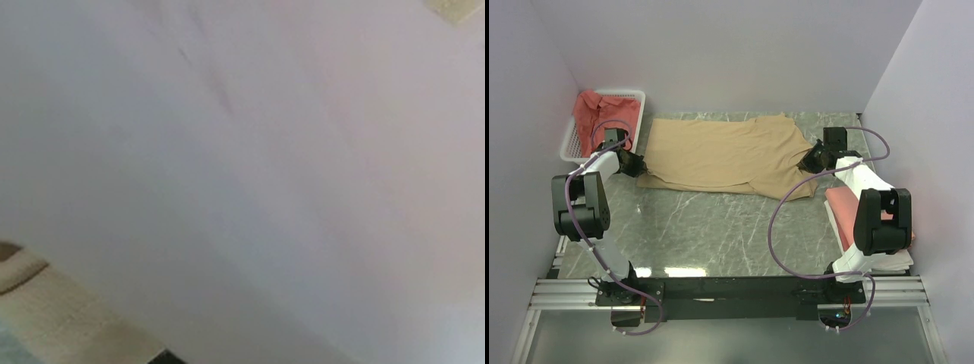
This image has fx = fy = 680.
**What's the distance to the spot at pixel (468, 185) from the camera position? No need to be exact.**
Looks like 9 cm.

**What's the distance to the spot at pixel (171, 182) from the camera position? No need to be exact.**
Looks like 6 cm.

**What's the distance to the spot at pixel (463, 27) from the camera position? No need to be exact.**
Looks like 11 cm.

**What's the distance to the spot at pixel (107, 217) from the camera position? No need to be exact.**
Looks like 6 cm.

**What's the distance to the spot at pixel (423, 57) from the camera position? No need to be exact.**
Looks like 11 cm.

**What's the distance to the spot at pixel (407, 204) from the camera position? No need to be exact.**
Looks like 9 cm.

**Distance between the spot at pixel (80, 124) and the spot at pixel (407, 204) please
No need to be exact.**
Roughly 5 cm.

